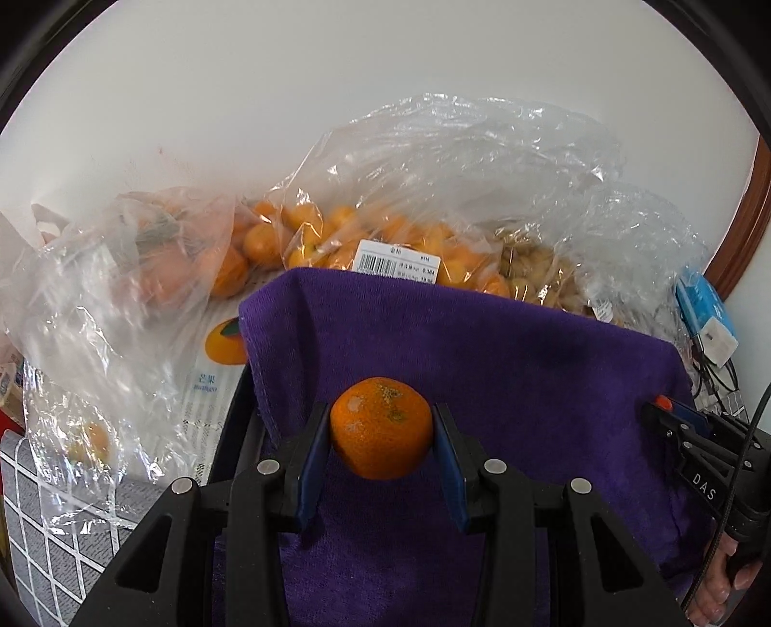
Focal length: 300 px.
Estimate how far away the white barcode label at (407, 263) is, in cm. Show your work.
Actual size ≈ 5.6 cm
Opposite edges: (355, 255), (438, 269)
Apparent size = √((438 − 355)² + (269 − 255)²) = 84 px
Distance = focal length × actual size ÷ apparent size = 300 × 5.6 ÷ 84 = 20.0 cm
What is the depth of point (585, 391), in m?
0.171
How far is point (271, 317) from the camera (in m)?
0.147
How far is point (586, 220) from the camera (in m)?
0.204
